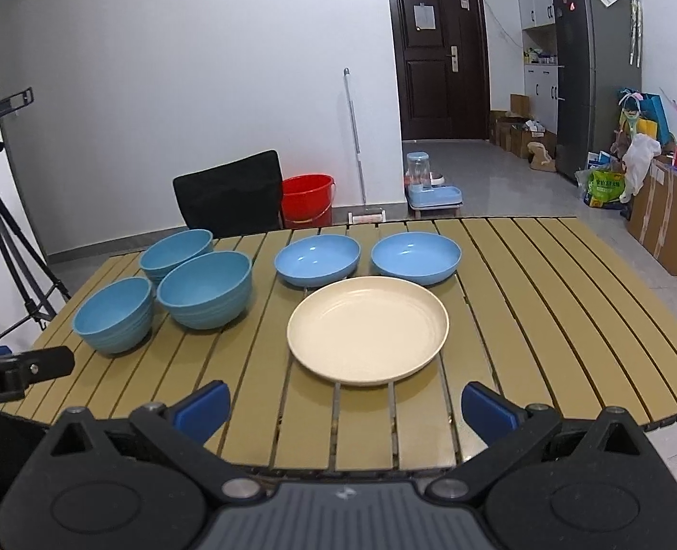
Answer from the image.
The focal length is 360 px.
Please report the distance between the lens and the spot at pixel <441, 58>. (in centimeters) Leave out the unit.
337
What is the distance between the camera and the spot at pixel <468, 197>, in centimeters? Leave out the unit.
217
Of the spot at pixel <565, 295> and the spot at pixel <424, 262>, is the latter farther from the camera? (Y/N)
Y
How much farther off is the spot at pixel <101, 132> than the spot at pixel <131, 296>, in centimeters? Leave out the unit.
127
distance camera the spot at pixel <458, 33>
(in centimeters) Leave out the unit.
317
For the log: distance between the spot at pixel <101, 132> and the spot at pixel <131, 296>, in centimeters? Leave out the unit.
201
